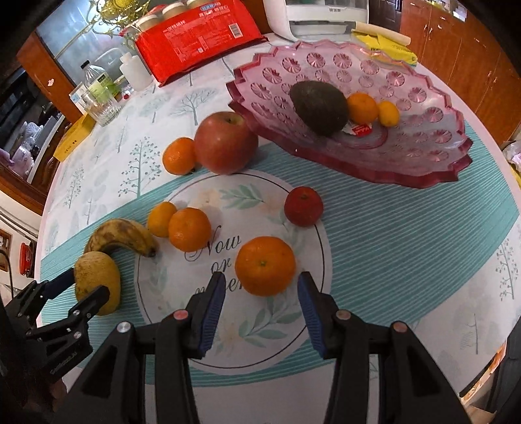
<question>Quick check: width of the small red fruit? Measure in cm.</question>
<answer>approx. 3.2 centimeters</answer>
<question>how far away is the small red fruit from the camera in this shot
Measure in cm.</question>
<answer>approx. 15.4 centimeters</answer>
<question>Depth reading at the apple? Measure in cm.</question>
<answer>approx. 16.4 centimeters</answer>
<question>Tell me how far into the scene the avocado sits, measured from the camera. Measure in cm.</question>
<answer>approx. 16.6 centimeters</answer>
